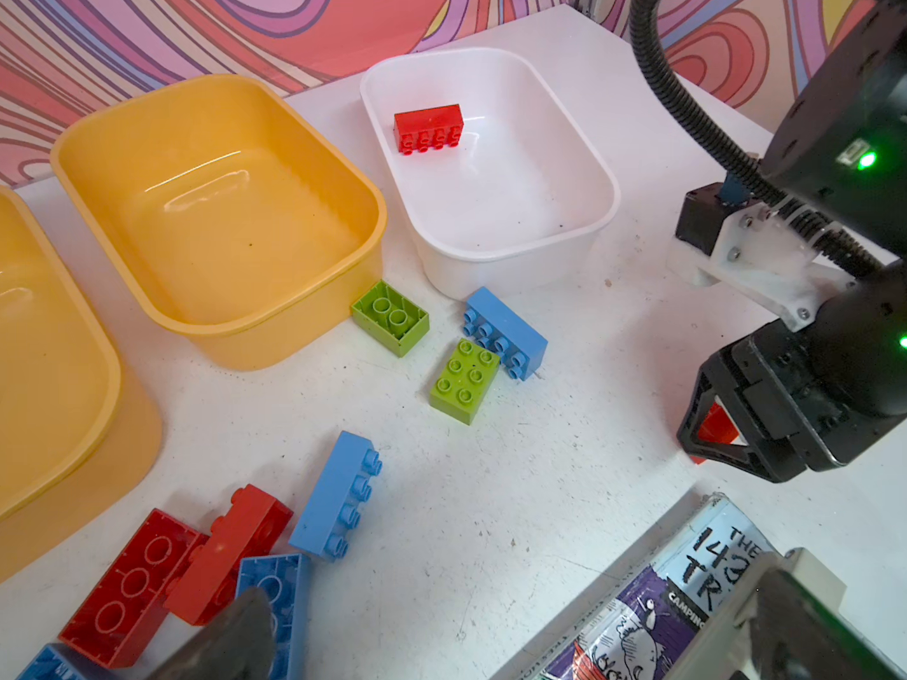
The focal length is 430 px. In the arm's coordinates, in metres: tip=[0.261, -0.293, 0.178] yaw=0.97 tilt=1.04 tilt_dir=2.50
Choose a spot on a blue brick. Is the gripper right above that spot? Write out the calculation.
Blue brick: at (341, 493)
Where the gripper would land: (452, 648)
Offset right in the picture ~ -0.065 m
Offset up in the picture ~ 0.068 m
Picture right, in the arm's axes = (cos(yaw), sin(yaw)) = (cos(0.97), sin(0.97)) = (0.565, 0.825)
Picture up, in the arm's axes = (-sin(yaw), cos(yaw)) = (-0.825, 0.565)
Move = offset right * picture right + offset up * picture up = -0.065 * (0.565, 0.825) + 0.068 * (-0.825, 0.565) = (-0.093, -0.015) m
New position = tip + move = (0.261, -0.293) + (-0.093, -0.015) = (0.168, -0.308) m
Distance to move = sqrt((-0.093)**2 + (-0.015)**2) = 0.094 m
Lined up (within 0.02 m)? 0.094 >= 0.02, so no
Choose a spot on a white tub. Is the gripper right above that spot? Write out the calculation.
White tub: at (511, 199)
Where the gripper would land: (452, 648)
Offset right in the picture ~ 0.046 m
Offset up in the picture ~ 0.340 m
Picture right, in the arm's axes = (cos(yaw), sin(yaw)) = (cos(0.97), sin(0.97)) = (0.565, 0.825)
Picture up, in the arm's axes = (-sin(yaw), cos(yaw)) = (-0.825, 0.565)
Move = offset right * picture right + offset up * picture up = 0.046 * (0.565, 0.825) + 0.340 * (-0.825, 0.565) = (-0.255, 0.230) m
New position = tip + move = (0.261, -0.293) + (-0.255, 0.230) = (0.006, -0.063) m
Distance to move = sqrt((-0.255)**2 + 0.230**2) = 0.343 m
Lined up (within 0.02 m)? 0.343 >= 0.02, so no
